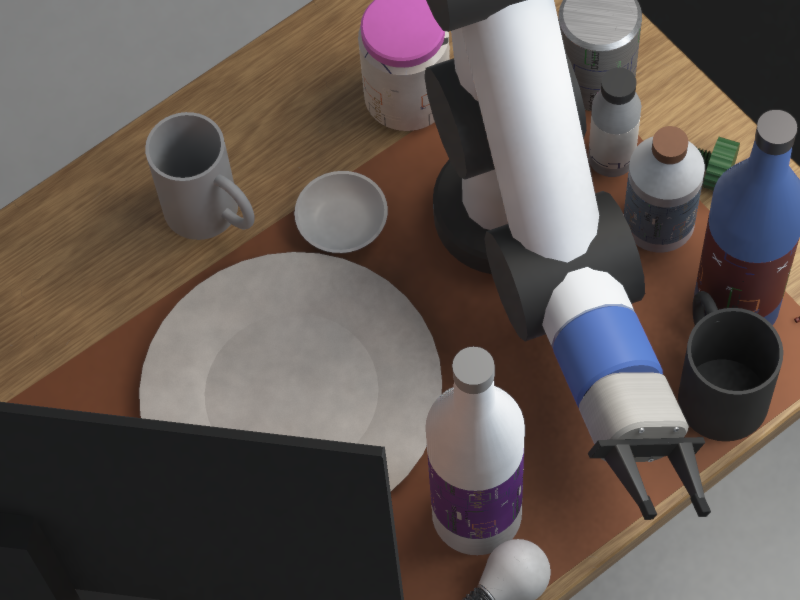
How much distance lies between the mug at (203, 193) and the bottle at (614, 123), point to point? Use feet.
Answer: 1.2 feet
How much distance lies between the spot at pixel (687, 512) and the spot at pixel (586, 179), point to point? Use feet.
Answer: 3.1 feet
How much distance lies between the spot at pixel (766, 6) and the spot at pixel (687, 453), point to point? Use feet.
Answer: 2.3 feet
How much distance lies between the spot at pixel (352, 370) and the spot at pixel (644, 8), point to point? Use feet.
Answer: 2.6 feet
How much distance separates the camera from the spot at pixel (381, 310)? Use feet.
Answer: 6.1 feet
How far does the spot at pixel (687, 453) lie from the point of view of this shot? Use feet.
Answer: 5.5 feet
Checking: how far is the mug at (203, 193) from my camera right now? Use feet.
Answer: 6.1 feet
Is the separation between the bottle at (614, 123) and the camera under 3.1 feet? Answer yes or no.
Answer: no
